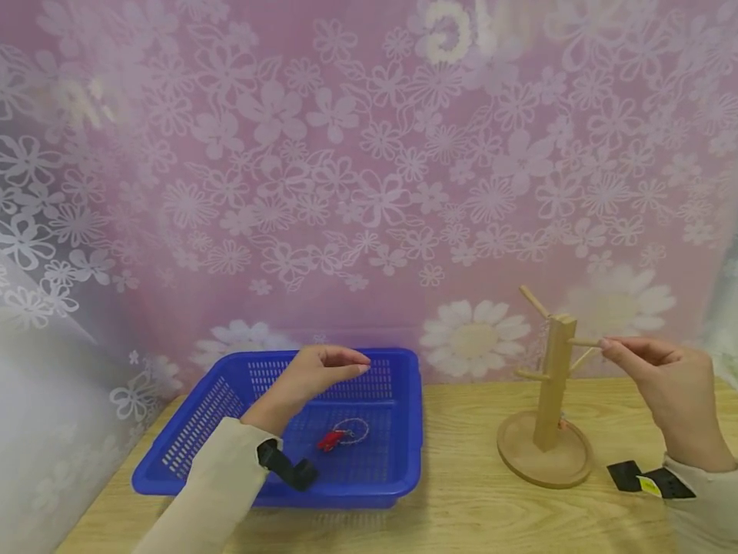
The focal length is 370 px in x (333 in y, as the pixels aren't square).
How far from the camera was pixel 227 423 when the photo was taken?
372mm

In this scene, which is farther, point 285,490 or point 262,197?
point 262,197

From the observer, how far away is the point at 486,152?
1.477 feet

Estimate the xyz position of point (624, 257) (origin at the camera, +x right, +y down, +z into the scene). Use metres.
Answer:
(0.374, -0.032, 0.520)

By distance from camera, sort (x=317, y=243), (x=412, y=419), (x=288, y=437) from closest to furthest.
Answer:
1. (x=412, y=419)
2. (x=317, y=243)
3. (x=288, y=437)

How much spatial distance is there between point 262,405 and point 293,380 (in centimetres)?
4.0

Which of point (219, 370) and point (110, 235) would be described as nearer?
point (110, 235)

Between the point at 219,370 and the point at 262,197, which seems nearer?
the point at 262,197

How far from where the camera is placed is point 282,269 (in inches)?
22.15

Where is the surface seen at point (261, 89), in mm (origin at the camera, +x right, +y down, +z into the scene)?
(-119, -230, 417)

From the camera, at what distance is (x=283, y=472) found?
1.185ft

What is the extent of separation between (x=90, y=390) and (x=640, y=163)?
0.81 meters

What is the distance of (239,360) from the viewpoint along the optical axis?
659 mm

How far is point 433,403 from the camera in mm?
645

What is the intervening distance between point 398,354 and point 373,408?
13.7 cm

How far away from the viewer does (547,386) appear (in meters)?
0.46

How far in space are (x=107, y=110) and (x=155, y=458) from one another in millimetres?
473

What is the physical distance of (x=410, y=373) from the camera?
56.5cm

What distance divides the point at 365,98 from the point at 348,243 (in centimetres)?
20.3

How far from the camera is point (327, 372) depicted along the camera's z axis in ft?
1.39

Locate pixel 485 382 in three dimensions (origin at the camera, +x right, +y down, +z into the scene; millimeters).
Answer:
(215, 214, 667)

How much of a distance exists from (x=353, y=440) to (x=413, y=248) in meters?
0.34

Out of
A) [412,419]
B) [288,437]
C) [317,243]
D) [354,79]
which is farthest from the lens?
[288,437]
